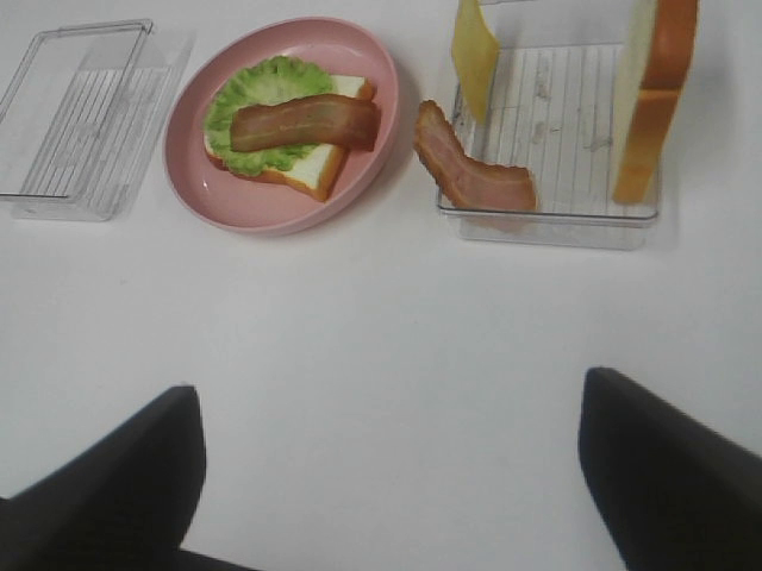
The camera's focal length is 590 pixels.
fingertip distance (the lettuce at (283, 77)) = 0.428 m.
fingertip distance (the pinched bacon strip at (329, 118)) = 0.368 m.
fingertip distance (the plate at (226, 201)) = 0.395 m.
